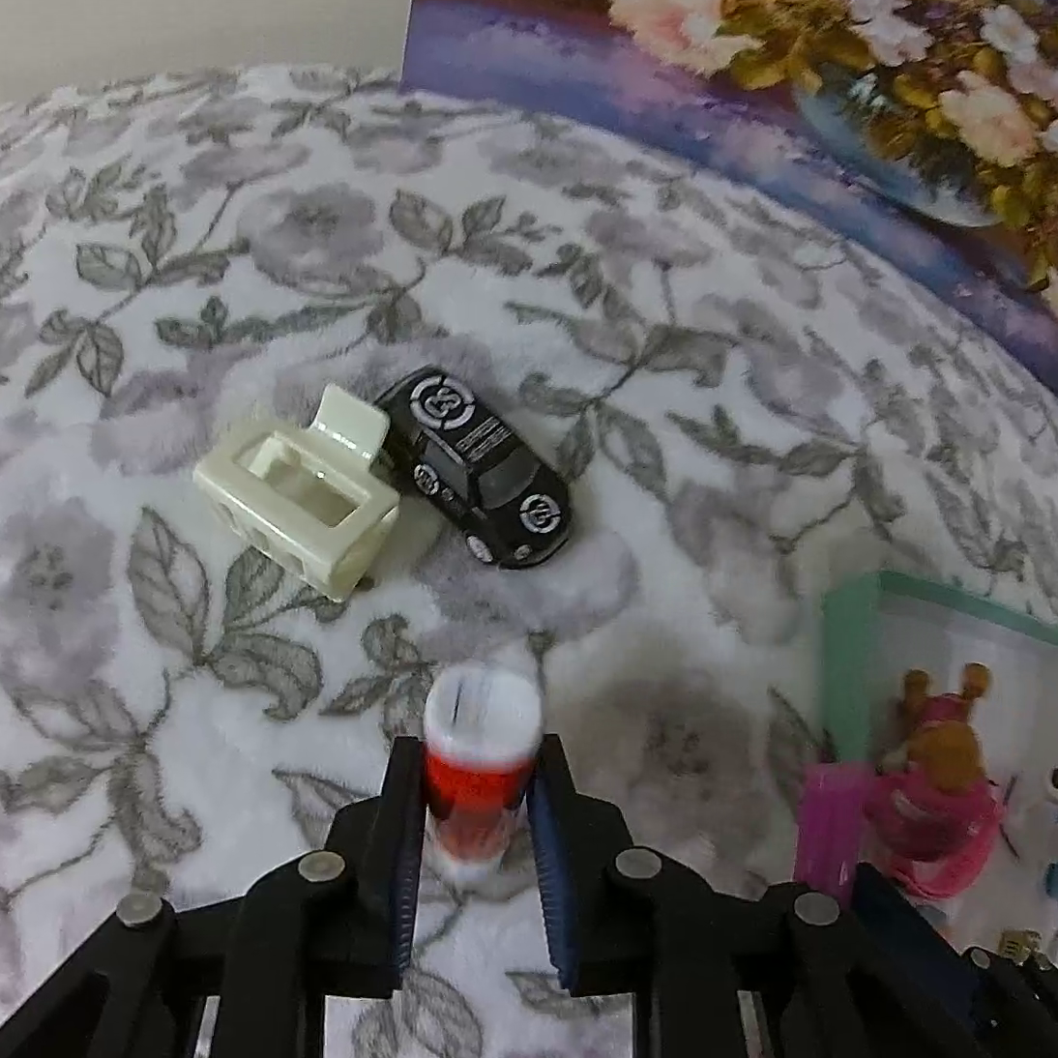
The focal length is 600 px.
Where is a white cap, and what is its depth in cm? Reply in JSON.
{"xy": [480, 712], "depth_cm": 10.0}
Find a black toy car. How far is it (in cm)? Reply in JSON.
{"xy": [507, 502], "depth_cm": 17.2}
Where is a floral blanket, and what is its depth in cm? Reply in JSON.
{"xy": [13, 690], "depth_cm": 15.1}
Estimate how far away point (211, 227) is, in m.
0.215
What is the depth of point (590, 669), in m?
0.178
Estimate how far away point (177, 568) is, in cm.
17.1
